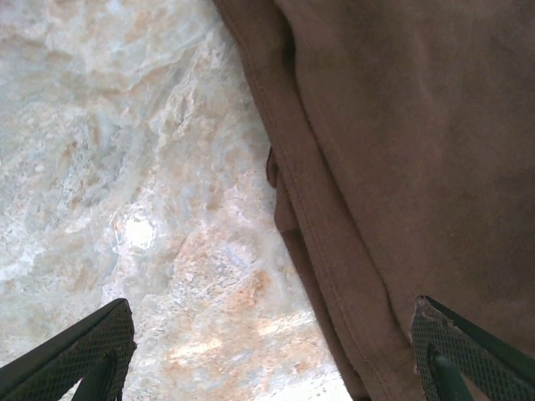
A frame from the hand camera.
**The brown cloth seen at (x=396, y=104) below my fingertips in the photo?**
No.

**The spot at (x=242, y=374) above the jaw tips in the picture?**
No.

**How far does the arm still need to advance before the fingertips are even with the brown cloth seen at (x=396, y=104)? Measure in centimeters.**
13 centimeters.

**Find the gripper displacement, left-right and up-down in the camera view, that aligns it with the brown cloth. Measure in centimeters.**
Right by 7 centimeters; up by 4 centimeters.

